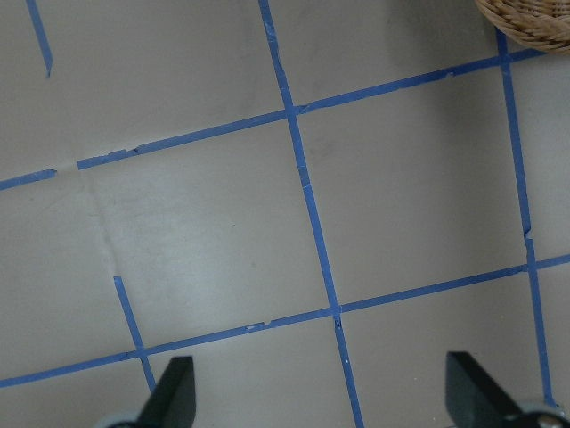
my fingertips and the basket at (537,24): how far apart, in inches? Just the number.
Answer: 16.1
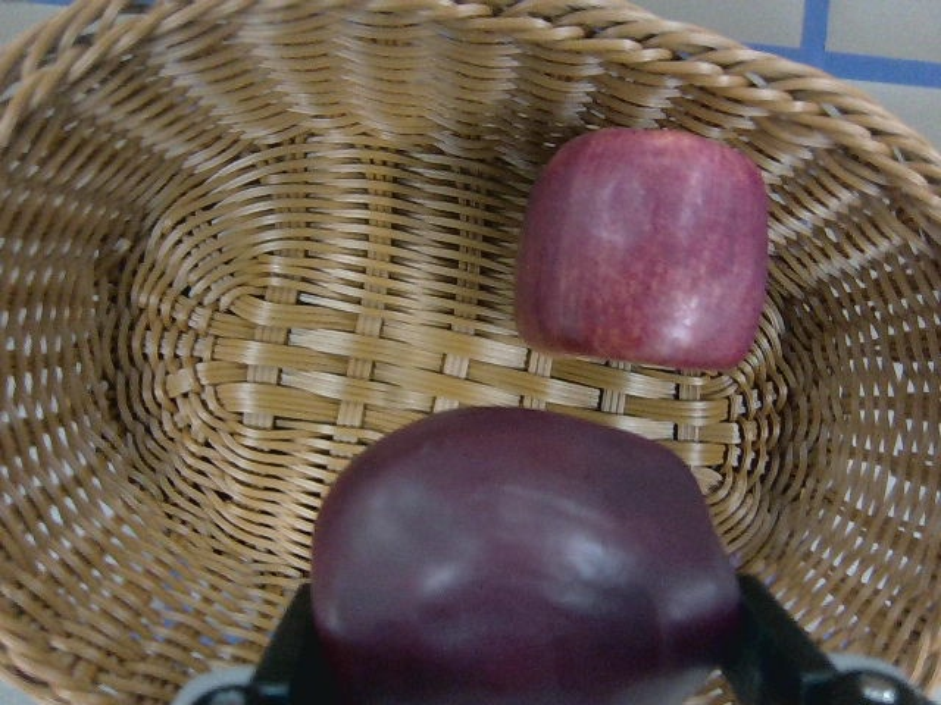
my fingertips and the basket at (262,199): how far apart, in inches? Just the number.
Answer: 6.4
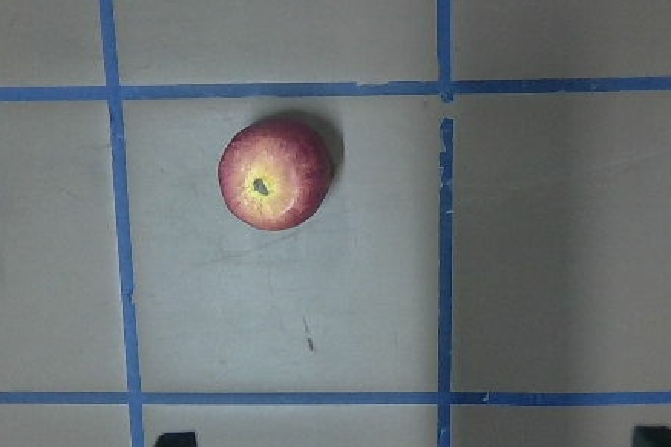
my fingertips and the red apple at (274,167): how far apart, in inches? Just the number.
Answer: 12.3
